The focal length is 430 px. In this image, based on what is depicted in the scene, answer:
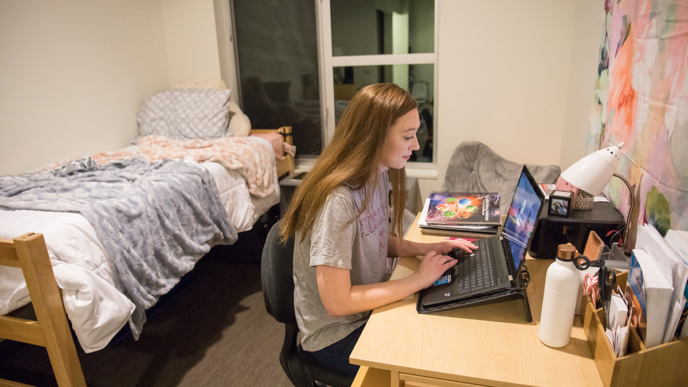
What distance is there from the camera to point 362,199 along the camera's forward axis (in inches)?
43.0

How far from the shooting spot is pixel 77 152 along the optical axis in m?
2.79

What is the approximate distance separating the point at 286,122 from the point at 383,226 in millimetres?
2490

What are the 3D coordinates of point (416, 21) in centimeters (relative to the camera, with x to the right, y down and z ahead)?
(51, -121, 303)

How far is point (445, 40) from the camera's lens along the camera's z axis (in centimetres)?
278

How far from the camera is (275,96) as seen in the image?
353 cm

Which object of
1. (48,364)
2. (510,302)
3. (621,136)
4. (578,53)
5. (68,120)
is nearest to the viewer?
(510,302)

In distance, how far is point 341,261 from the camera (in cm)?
98

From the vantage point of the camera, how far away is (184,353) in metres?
1.98

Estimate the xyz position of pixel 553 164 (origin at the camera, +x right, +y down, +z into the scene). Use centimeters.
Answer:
(135, -19, 276)

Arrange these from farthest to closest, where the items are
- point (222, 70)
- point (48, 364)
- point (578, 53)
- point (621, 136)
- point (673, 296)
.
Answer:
point (222, 70) → point (578, 53) → point (48, 364) → point (621, 136) → point (673, 296)

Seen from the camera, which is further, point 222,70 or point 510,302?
point 222,70

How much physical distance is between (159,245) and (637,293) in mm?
1809

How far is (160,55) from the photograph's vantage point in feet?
11.3

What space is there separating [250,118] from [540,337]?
125 inches

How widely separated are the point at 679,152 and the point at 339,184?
29.2 inches

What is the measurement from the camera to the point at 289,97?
3.49 m

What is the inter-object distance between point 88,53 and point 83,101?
0.32m

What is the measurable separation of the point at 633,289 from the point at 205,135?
2771 mm

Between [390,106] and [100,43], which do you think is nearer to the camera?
[390,106]

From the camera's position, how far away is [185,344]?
2.05m

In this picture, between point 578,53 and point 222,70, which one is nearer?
point 578,53

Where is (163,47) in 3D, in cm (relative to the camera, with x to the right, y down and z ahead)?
(-146, -119, 348)
